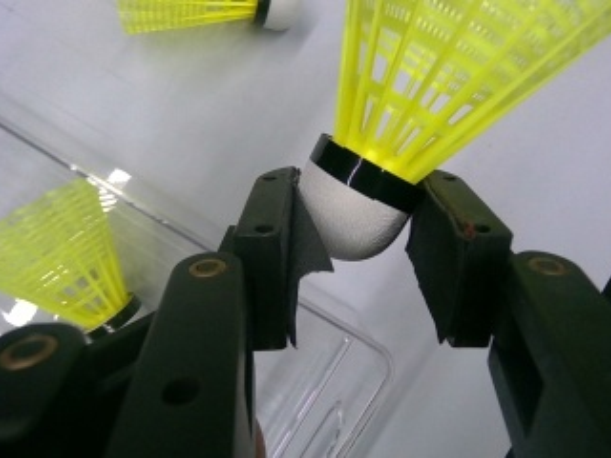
Estimate how far the spot at pixel x=522, y=237 lies from the spot at pixel x=516, y=271 in the physical scene. Measure in cm.
Answer: 16.7
Checking: how far is the spot at pixel x=516, y=271 from my camera right now? Measure in cm.
Answer: 7.4
How far apart, point to point, are the spot at pixel x=447, y=63 and the spot at pixel x=245, y=31? Measure in cm.
Answer: 16.1
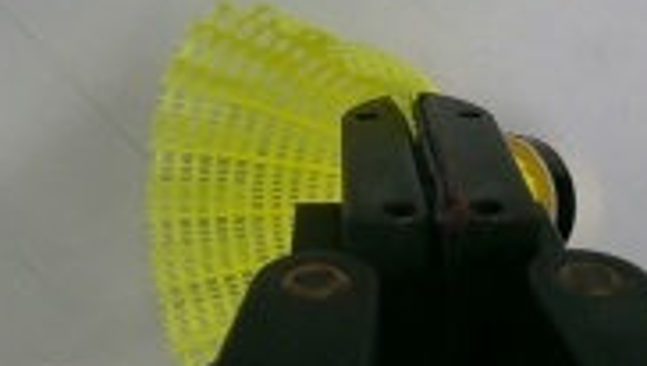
Estimate how far the spot at pixel x=133, y=332 lies from the spot at pixel x=79, y=40 in the physical scene. Measure in cm.
Answer: 5.6
Checking: how far is the spot at pixel x=147, y=168 from my camera right now? Measure in cm.
Answer: 14.8
How far apart, point to point, are the spot at pixel x=538, y=321 and the spot at pixel x=47, y=257? Measure in cm.
Answer: 10.2
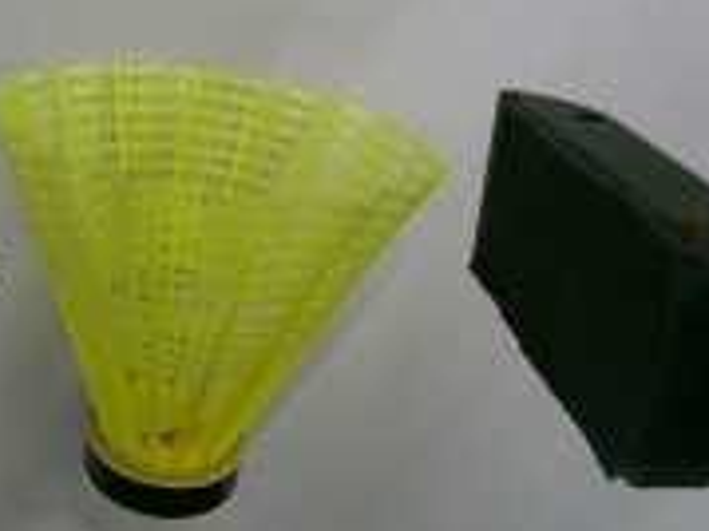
Estimate how far the spot at pixel x=556, y=322 lies from the spot at pixel x=675, y=398 in the physical scene. Measure in cm.
Answer: 1.5
Checking: how far is the spot at pixel x=259, y=81 from my camera right now? Measure in cm.
Answer: 14.9
How far apart, point to point, are the spot at pixel x=691, y=21 and the spot at pixel x=259, y=81? Measure in cm.
Answer: 8.7
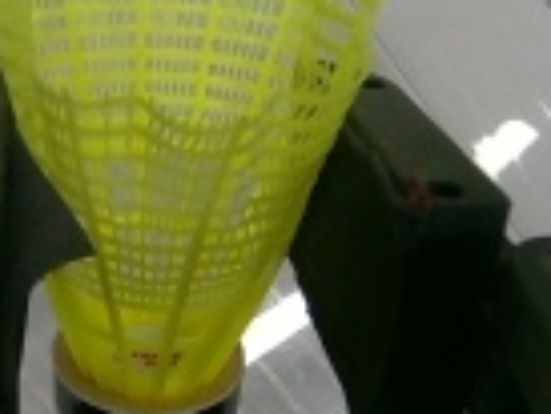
Estimate how far the spot at pixel x=416, y=138 lies from the spot at pixel x=158, y=383 in the physical scene. Measure in cm.
Answer: 4.1
Checking: how far is the spot at pixel x=166, y=78 from my camera right now? Measure in cm.
Answer: 10.7
How far apart, point to point, are the spot at pixel x=150, y=327 and the spot at pixel x=166, y=78? Measure in cm.
Answer: 3.1
